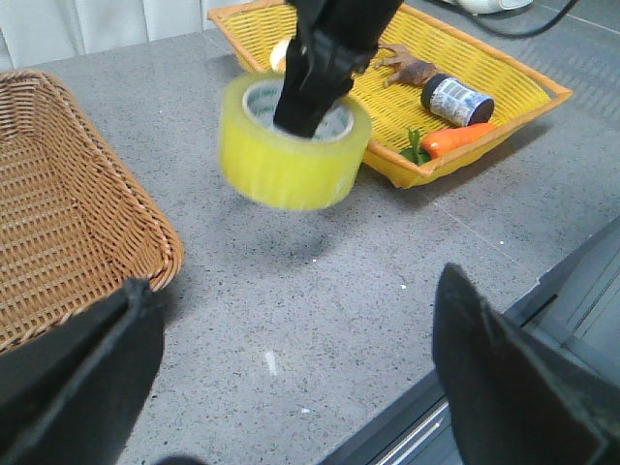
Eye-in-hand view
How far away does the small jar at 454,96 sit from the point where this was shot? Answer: 56.9 centimetres
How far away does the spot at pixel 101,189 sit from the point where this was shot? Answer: 40.5 centimetres
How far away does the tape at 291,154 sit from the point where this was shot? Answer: 30.5 centimetres
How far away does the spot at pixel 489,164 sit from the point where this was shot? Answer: 55.2 centimetres
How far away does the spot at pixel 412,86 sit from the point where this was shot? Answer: 66.7 centimetres
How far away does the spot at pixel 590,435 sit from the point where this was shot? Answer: 6.2 centimetres
